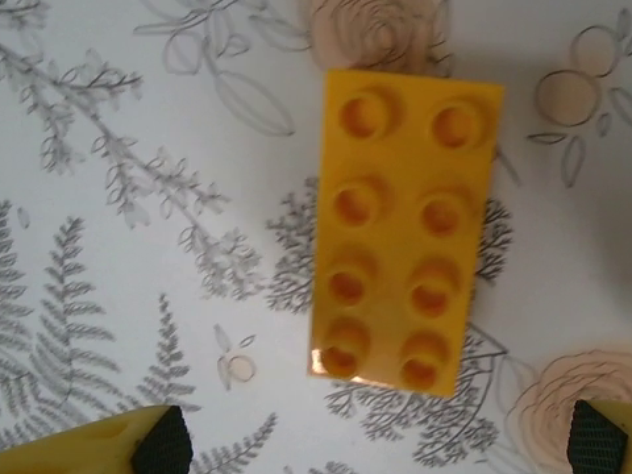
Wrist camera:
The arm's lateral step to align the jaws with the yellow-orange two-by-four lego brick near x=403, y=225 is 4 mm right.
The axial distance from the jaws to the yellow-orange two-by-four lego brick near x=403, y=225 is 18 mm.
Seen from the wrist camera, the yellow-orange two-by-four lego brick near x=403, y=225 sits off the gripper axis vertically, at 32 mm up.
